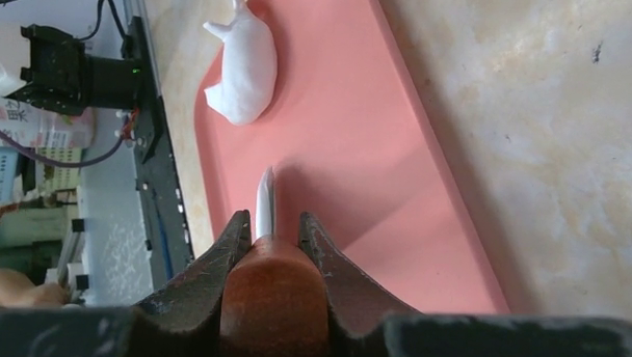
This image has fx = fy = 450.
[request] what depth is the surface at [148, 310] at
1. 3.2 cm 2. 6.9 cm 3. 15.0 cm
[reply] 2
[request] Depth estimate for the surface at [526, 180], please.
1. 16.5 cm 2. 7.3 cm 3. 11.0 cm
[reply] 1
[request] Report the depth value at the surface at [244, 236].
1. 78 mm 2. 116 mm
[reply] 2
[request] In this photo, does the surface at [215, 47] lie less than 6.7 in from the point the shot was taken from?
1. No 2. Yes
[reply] 1
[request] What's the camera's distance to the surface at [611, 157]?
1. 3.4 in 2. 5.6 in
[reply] 2
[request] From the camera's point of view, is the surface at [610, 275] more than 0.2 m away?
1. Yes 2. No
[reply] 2
